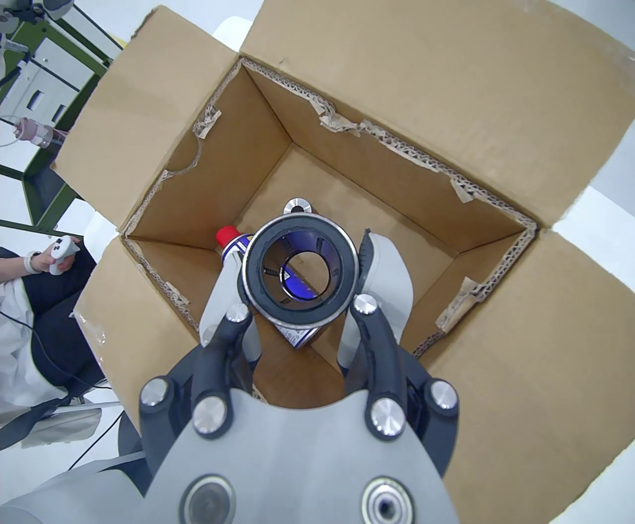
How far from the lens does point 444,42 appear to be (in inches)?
5.75

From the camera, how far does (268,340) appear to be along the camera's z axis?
26.5 centimetres

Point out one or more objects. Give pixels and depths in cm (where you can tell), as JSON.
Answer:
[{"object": "box", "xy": [397, 208]}, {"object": "spray can", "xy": [229, 239], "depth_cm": 33.2}, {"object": "black ring", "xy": [345, 271]}]

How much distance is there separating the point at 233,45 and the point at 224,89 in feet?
1.021

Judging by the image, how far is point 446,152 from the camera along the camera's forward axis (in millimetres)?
154

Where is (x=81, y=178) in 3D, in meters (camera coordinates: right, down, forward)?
(-0.253, -0.084, 0.247)

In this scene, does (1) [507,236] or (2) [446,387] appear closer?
(2) [446,387]

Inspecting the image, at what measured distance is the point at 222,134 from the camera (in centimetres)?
26.9

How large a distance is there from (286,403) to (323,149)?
283 millimetres

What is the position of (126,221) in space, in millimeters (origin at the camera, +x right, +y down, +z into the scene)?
(-200, -36, 252)

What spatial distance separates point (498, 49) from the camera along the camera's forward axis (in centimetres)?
13.3

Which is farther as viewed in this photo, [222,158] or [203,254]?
[203,254]

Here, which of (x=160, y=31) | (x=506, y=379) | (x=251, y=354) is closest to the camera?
(x=251, y=354)

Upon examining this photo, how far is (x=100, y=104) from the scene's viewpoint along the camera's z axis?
0.774 ft

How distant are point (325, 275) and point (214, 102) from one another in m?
0.243

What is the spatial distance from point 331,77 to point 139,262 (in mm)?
254

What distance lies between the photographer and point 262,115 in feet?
0.961

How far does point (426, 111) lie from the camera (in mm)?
157
